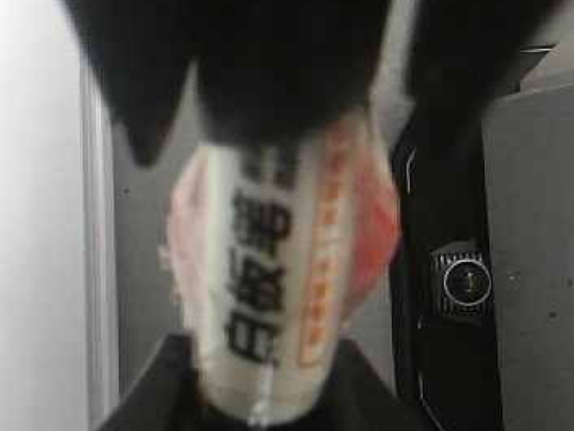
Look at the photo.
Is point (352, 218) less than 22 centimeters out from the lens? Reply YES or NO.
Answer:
YES.
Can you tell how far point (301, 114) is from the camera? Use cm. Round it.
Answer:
8
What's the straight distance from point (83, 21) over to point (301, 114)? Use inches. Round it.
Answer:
1
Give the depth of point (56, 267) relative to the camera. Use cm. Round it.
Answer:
36
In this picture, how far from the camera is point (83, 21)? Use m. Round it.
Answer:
0.06
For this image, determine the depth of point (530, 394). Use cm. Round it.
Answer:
78
